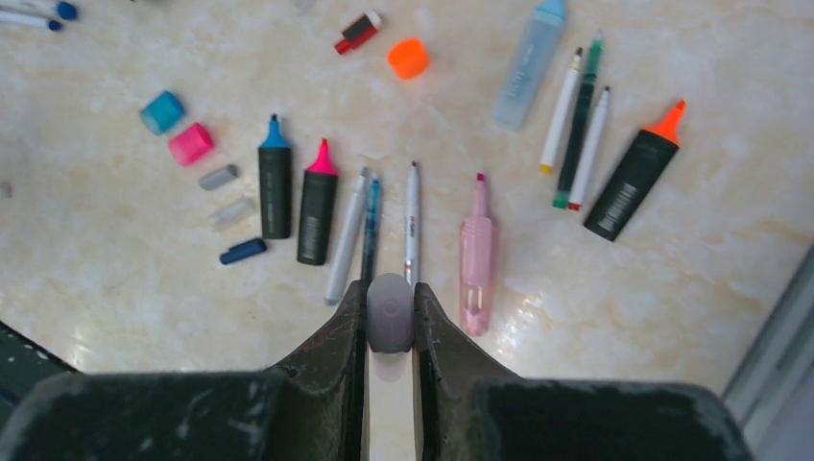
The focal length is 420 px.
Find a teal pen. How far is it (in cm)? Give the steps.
Pixel: (588, 77)
Endpoints: (560, 208), (601, 31)
Apparent span = √((601 - 560)² + (208 - 31)²) = 182 px
Physical span ≈ 12.5 cm
Distance = focal length · physical span / apparent span = 420 · 12.5 / 182 = 28.8 cm
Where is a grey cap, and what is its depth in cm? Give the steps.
Pixel: (391, 328)
Endpoints: (390, 273), (390, 352)
Apparent span = 352 - 273 = 79 px
Physical span ≈ 2.3 cm
Distance = focal length · physical span / apparent span = 420 · 2.3 / 79 = 12.2 cm
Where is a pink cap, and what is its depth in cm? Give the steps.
Pixel: (190, 144)
Endpoints: (173, 157), (207, 133)
Apparent span = √((207 - 173)² + (157 - 133)²) = 42 px
Physical span ≈ 3.6 cm
Distance = focal length · physical span / apparent span = 420 · 3.6 / 42 = 36.0 cm
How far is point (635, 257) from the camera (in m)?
0.288
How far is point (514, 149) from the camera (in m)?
0.301
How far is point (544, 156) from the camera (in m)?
0.289
